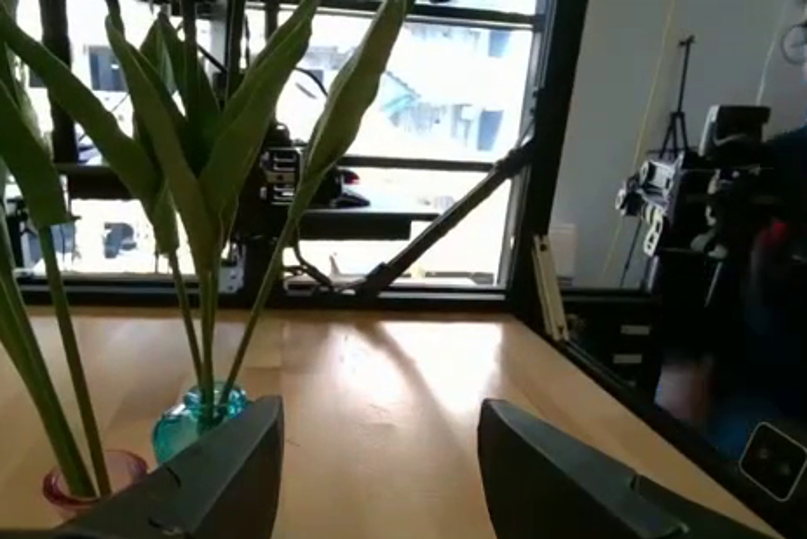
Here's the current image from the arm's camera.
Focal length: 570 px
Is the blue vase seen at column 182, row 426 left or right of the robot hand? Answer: Looks like left.
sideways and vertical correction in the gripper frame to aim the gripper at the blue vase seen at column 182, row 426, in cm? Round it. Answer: Shift 10 cm left and 11 cm down.
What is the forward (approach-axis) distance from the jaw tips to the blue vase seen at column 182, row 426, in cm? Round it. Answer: Roughly 19 cm.
